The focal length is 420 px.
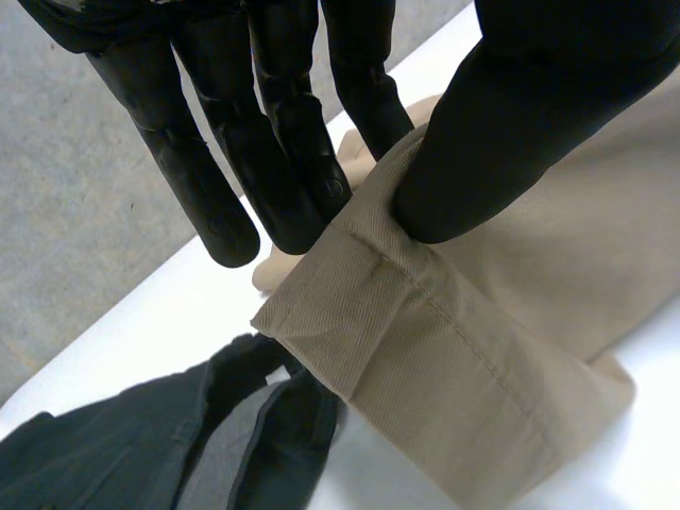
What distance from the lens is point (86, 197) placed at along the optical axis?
2.008ft

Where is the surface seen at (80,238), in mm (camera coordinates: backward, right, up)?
(-620, -391, 30)

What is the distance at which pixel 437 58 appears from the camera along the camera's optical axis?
27.28 inches

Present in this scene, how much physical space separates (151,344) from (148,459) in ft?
0.751

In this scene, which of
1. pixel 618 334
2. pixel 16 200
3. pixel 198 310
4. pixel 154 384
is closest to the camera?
pixel 618 334

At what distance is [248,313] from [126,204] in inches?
13.82

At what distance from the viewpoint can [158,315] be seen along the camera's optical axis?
21.36 inches

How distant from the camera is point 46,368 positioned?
2.057 feet

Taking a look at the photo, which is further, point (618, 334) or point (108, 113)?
point (108, 113)

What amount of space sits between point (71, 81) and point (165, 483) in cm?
56.5

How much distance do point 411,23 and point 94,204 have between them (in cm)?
66.1

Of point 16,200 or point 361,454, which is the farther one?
point 16,200

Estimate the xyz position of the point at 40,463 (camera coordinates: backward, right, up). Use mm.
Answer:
(-324, -235, -161)

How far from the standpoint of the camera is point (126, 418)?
33.7 cm

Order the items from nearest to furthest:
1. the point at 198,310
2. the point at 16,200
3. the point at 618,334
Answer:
the point at 618,334
the point at 198,310
the point at 16,200

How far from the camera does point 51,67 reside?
0.555 metres

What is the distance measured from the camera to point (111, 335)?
1.919ft

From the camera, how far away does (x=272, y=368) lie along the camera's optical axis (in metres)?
0.306

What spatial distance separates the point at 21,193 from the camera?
0.572 metres

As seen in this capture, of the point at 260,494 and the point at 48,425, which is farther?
the point at 48,425

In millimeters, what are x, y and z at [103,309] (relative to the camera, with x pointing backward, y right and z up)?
(-660, -378, -82)

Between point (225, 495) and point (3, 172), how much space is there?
1.897 ft

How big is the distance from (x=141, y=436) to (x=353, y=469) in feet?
0.589
